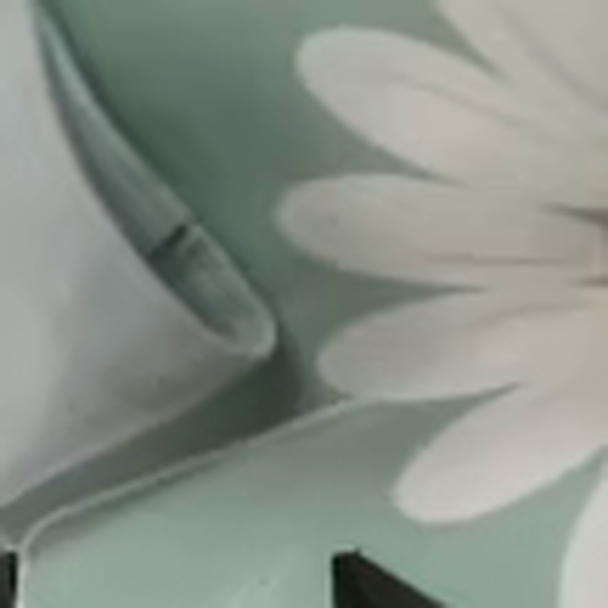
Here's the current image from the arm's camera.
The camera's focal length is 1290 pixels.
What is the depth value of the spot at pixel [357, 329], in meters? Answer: 0.185 m
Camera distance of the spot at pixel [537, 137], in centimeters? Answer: 16.8 cm
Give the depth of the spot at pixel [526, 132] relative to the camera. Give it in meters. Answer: 0.168 m
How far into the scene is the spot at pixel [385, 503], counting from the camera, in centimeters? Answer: 19.5 cm
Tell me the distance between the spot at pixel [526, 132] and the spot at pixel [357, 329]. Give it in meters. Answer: 0.037 m
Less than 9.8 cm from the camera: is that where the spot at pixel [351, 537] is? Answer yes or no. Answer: no
